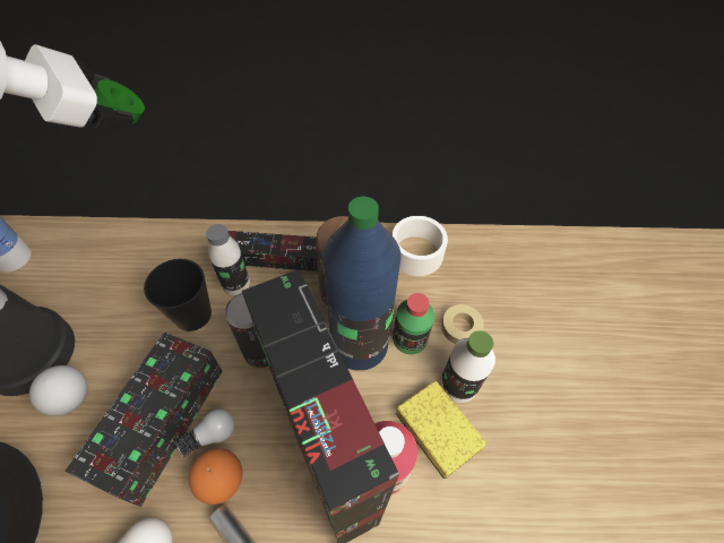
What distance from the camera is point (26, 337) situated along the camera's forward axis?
62.9 centimetres

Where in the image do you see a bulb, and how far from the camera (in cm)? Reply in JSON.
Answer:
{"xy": [207, 431], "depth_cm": 61.9}

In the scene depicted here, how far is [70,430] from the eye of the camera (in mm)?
653

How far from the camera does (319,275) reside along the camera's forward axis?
70.9 centimetres

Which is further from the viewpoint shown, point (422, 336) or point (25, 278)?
point (25, 278)

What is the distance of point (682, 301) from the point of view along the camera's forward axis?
0.785 metres

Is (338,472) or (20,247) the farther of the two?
(20,247)

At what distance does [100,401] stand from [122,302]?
16.0 cm

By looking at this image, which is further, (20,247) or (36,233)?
(36,233)

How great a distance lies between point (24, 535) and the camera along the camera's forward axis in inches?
22.42

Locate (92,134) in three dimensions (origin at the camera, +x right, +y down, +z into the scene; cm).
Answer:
(-126.4, -64.4, 224.9)

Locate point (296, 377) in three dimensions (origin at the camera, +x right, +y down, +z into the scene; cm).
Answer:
(-5.1, 8.3, 37.7)

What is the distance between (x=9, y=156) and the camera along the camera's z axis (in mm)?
2157

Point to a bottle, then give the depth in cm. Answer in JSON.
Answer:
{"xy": [413, 324], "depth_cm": 65.6}

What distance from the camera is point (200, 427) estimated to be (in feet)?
2.043

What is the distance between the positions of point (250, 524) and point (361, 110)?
2.108 m

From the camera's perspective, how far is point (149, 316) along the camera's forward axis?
75.2 centimetres

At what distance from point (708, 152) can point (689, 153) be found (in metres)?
0.095

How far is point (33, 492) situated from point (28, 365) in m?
0.163

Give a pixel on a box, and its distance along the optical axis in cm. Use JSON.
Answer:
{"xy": [276, 250], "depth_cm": 78.0}
